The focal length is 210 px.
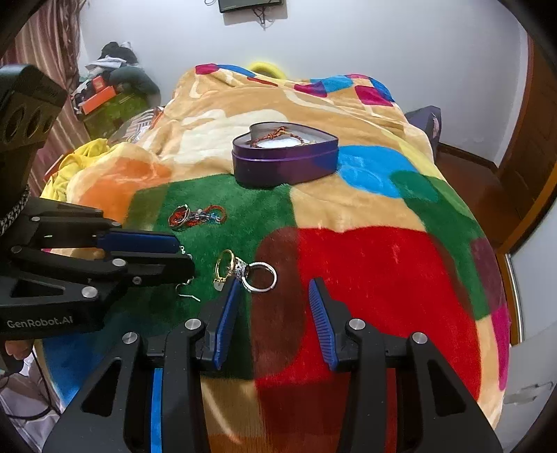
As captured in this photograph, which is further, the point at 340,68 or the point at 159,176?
the point at 340,68

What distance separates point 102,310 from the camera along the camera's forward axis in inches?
2.41

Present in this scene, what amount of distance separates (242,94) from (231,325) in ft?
1.26

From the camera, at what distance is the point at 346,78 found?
0.56 m

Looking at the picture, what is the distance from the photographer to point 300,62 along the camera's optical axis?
104.8 centimetres

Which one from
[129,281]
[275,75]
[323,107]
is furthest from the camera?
[275,75]

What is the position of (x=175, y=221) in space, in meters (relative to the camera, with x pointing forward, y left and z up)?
(0.163, 0.078, 0.007)

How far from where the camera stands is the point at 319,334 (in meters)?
0.09

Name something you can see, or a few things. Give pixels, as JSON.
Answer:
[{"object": "silver ring", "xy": [262, 277]}]

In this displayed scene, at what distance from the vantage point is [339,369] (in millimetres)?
62

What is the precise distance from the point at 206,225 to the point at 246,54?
146.2cm

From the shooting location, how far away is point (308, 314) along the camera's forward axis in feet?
0.35

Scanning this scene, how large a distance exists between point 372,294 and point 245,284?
7.4cm

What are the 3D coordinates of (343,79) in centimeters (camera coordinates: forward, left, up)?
(56.6, -24.2, 50.9)

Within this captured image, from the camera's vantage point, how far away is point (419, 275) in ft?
0.36

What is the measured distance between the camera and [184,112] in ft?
1.20

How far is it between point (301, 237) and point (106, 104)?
1.71 meters

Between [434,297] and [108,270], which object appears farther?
[434,297]
